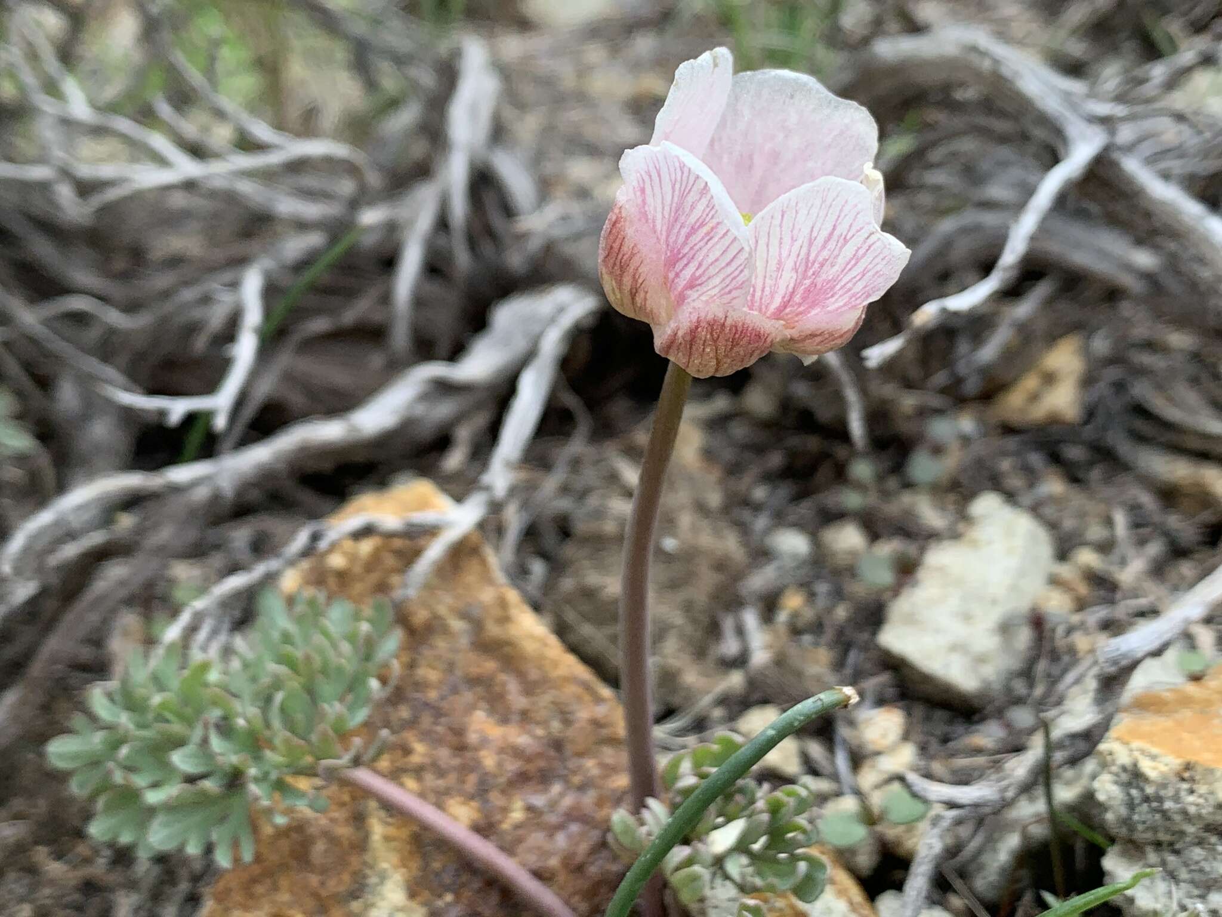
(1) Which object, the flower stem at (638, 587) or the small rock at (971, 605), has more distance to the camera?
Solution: the small rock
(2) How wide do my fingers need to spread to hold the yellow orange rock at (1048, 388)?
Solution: ~1.3 cm
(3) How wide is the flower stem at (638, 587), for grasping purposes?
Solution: ~0.3 cm
